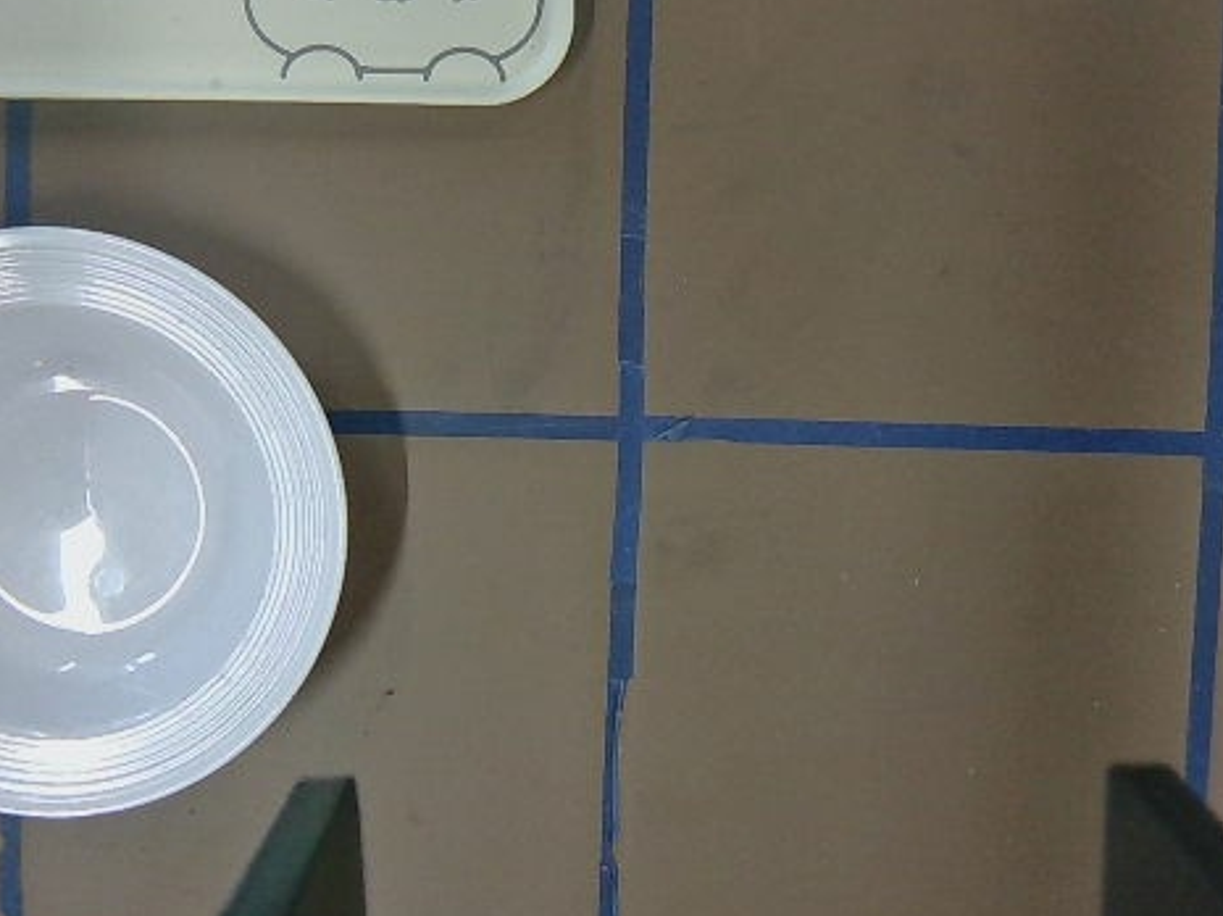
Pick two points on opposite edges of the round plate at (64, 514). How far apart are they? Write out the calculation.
Actual span: about 22.5 cm
Edge pixels: (68, 230), (68, 817)
Span in the image = 817 - 230 = 587 px
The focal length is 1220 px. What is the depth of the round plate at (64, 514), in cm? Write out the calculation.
Depth = focal length * actual span / span in the image = 1220 * 22.5 / 587 = 46.8 cm
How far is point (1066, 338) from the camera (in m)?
0.494
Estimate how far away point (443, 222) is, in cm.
48.6
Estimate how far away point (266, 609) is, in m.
0.470
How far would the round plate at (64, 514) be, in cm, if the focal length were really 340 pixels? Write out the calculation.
Depth = focal length * actual span / span in the image = 340 * 22.5 / 587 = 13.0 cm
